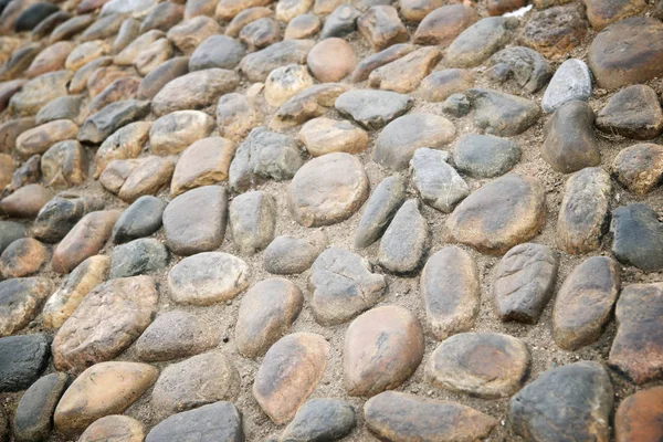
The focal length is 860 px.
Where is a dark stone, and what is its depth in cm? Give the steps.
Position in the image: (139, 219)
Opposite edges: (113, 240), (164, 200)
Apparent span = sqrt((164 - 113)**2 + (240 - 200)**2) = 65 px
Real span ~ 10.1 cm
Depth = focal length * real span / apparent span = 860 * 10.1 / 65 = 133.6 cm
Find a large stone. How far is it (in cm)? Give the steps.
Position in the image: (107, 323)
Opposite edges: (55, 365), (154, 282)
Apparent span = sqrt((154 - 55)**2 + (365 - 282)**2) = 129 px
Real span ~ 18.1 cm
Depth = focal length * real span / apparent span = 860 * 18.1 / 129 = 120.7 cm
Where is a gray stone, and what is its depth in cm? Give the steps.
Position in the image: (343, 286)
Opposite edges: (314, 315), (368, 262)
Apparent span = sqrt((368 - 314)**2 + (315 - 262)**2) = 76 px
Real span ~ 9.9 cm
Depth = focal length * real span / apparent span = 860 * 9.9 / 76 = 112.0 cm
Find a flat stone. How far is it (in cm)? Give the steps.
Position in the image: (102, 393)
Opposite edges: (54, 421), (151, 366)
Apparent span = sqrt((151 - 54)**2 + (421 - 366)**2) = 112 px
Real span ~ 14.7 cm
Depth = focal length * real span / apparent span = 860 * 14.7 / 112 = 112.9 cm
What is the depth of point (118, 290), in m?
1.241
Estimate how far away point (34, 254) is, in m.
1.398
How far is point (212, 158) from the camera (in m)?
1.377
